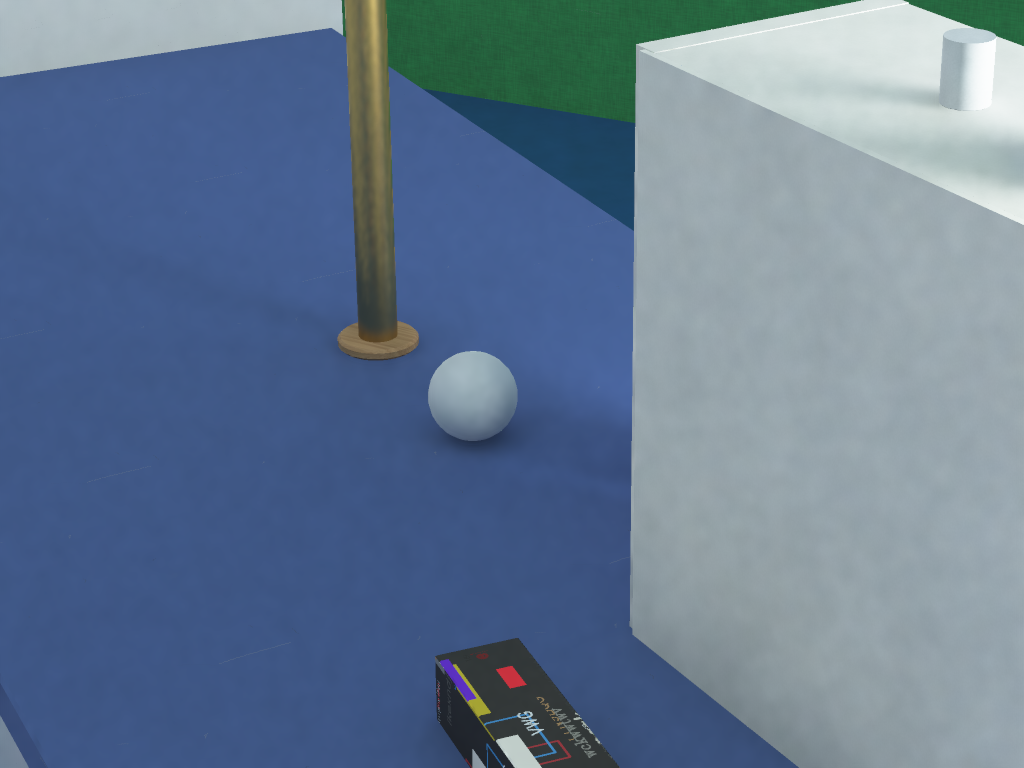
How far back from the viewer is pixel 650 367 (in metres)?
1.228

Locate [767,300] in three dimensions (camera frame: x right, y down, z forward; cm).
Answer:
(11.9, -3.9, 112.3)

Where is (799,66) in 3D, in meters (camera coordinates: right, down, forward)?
(0.137, -0.151, 1.143)

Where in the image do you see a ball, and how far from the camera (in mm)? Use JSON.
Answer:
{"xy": [472, 396], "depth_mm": 1491}

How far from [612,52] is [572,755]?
3.678 m

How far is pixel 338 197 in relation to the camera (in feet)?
6.312

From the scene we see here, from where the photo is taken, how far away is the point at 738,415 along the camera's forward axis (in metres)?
1.167

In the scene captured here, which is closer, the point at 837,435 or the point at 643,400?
the point at 837,435

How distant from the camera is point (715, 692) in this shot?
1.246 m

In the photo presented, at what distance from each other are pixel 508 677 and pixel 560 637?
114 millimetres

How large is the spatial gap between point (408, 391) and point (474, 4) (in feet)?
10.897

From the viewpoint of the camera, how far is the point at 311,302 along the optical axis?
68.15 inches

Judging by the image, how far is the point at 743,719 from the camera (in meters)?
1.228

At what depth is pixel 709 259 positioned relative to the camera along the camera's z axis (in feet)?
3.798

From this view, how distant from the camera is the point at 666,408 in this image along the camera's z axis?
1.224 meters

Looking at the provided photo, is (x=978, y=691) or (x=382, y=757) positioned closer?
(x=978, y=691)

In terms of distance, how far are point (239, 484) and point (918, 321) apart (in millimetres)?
570

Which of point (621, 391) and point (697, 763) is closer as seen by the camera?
point (697, 763)
